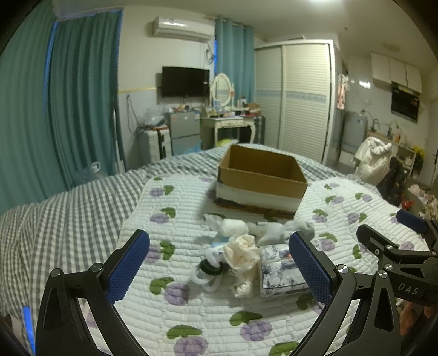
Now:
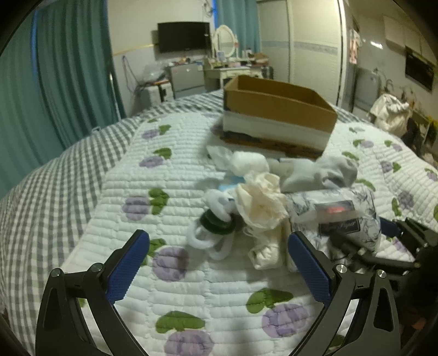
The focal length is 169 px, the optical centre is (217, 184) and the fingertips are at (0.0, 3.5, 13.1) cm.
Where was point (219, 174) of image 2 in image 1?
[212, 233]
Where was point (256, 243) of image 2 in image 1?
[237, 281]
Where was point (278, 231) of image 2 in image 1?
[251, 273]
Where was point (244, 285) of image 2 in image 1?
[228, 308]
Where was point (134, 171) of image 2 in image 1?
[147, 224]
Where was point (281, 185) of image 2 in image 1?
[256, 242]
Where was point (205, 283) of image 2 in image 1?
[202, 307]
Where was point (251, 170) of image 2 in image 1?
[235, 233]
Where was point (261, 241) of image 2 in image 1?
[240, 279]
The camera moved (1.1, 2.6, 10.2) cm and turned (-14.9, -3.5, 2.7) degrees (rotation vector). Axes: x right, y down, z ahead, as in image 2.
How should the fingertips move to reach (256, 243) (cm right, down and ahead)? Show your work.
Match in image 1: (237, 281)
Lens distortion: too large to triangulate
Estimated depth ≈ 17.4 cm
Right of the camera ≈ 4.3 cm
Down from the camera ≈ 6.5 cm
Offset = (right, down, depth) - fingertips = (4.3, 6.5, 17.4) - (0.0, 3.5, 13.1) = (4.3, 3.0, 4.3) cm
Between the fingers? no
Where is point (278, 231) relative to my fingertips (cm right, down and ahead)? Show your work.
Match in image 1: (251, 273)
Lens distortion: too large to triangulate
Estimated depth ≈ 16.3 cm
Right of the camera ≈ 6.4 cm
Down from the camera ≈ 4.9 cm
Offset = (right, down, depth) - fingertips = (6.4, 4.9, 16.3) - (0.0, 3.5, 13.1) = (6.4, 1.4, 3.2) cm
Between the fingers? no
